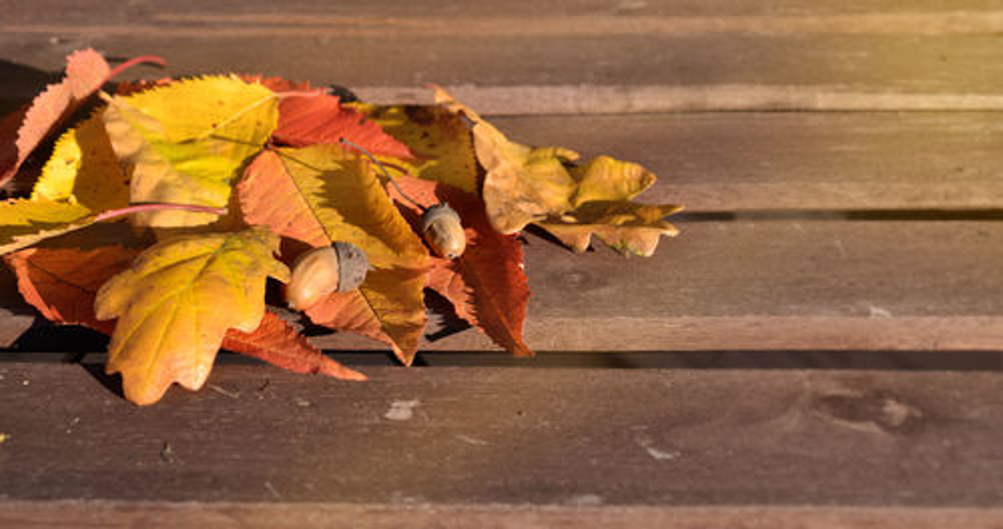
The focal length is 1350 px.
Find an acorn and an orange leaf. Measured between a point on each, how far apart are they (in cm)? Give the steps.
Acorn: pixel (325, 273), depth: about 41.6 cm
Orange leaf: pixel (348, 217), depth: about 44.1 cm
Offset in the image plane: about 1.9 cm
Depth offset = 44.1 - 41.6 = 2.5 cm
Total distance = sqrt(offset in the image plane^2 + depth offset^2) = sqrt(1.9^2 + 2.5^2) = 3.1 cm
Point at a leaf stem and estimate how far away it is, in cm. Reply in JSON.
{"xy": [155, 207], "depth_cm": 42.5}
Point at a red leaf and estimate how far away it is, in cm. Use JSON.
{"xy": [478, 267], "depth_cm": 44.2}
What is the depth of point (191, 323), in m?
0.402
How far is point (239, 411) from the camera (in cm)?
41.4
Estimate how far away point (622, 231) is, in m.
0.459
